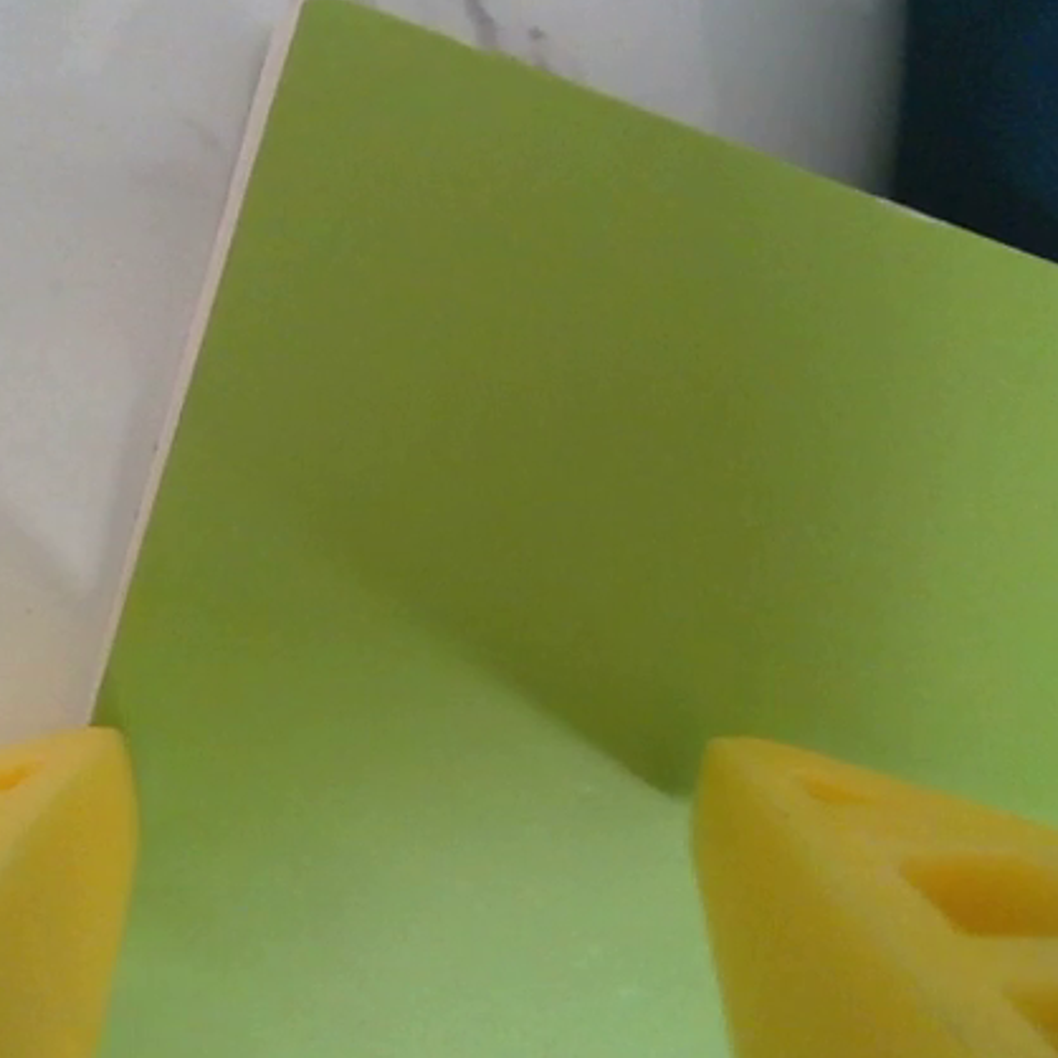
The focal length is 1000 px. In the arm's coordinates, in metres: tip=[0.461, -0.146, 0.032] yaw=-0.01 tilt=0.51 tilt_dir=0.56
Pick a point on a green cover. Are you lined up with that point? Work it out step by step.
Green cover: at (613, 431)
Going straight down, the gripper lands at: (414, 839)
Offset right in the picture ≈ 0.018 m
Offset up in the picture ≈ 0.038 m
Picture right, in the arm's axes = (cos(yaw), sin(yaw)) = (cos(-0.01), sin(-0.01)) = (1.000, -0.010)
Picture up, in the arm's axes = (-sin(yaw), cos(yaw)) = (0.010, 1.000)
Move = offset right × picture right + offset up × picture up = 0.018 × (1.000, -0.010) + 0.038 × (0.010, 1.000) = (0.018, 0.038) m
Goal = tip + move = (0.461, -0.146) + (0.018, 0.038) = (0.479, -0.108) m
Length of the move = √(0.018² + 0.038²) = 0.042 m
Lined up (within 0.02 m)? 0.042 ≥ 0.02, so no
